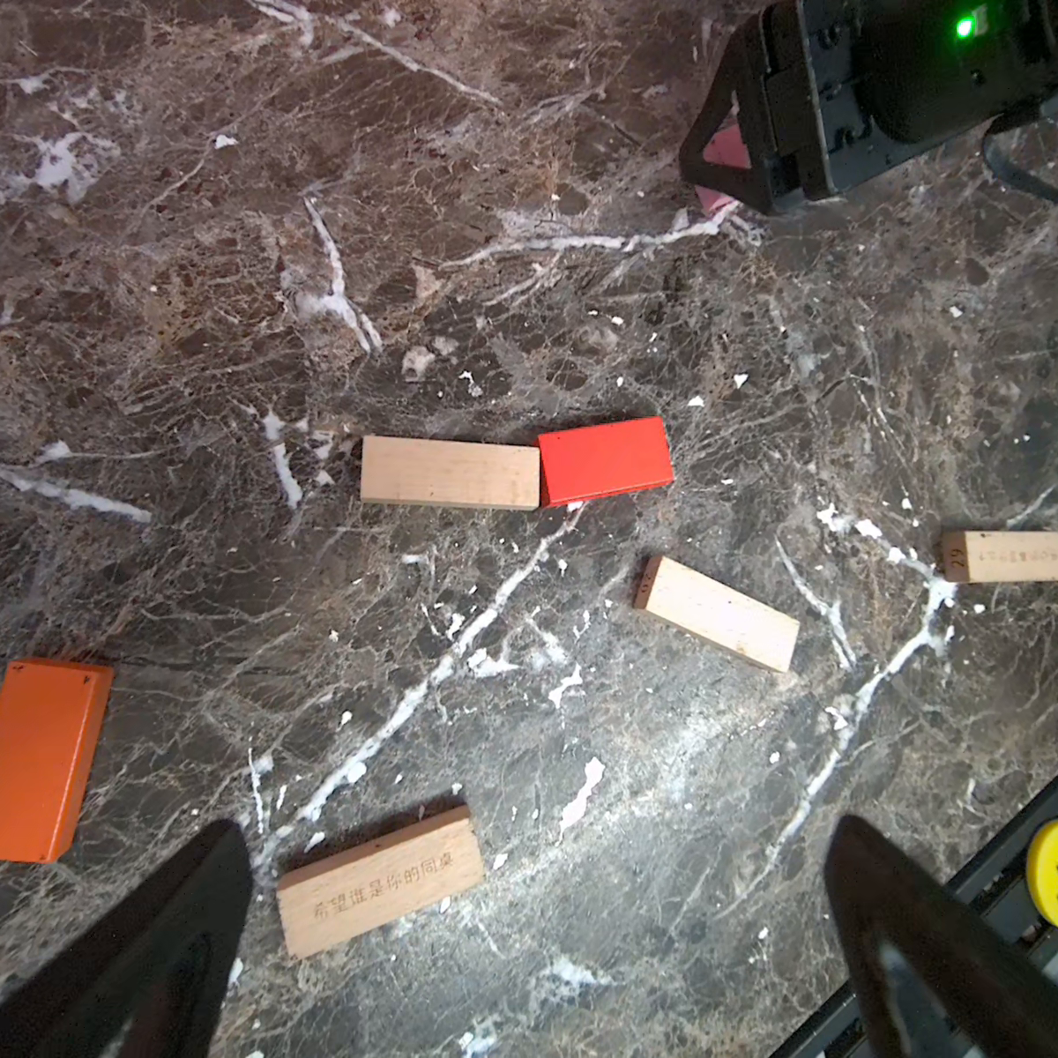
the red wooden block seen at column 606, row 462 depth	0.266 m
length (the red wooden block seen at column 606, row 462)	0.061 m
